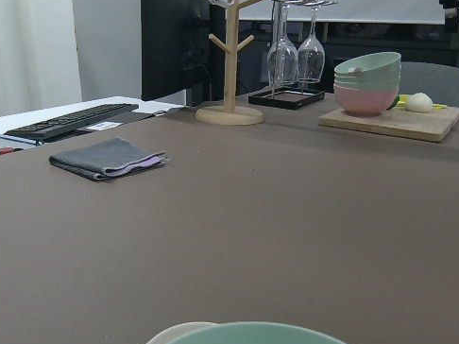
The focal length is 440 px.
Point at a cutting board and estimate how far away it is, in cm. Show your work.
Pixel: (432, 126)
Edge pixels: (319, 124), (453, 124)
Size in pixels = 453 - 319 = 134 px
Actual size ≈ 26.2 cm
Depth = focal length · actual size / size in pixels = 440 · 26.2 / 134 = 86.0 cm
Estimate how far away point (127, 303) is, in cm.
32.9
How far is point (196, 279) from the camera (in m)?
0.362
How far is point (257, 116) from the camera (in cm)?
91.8
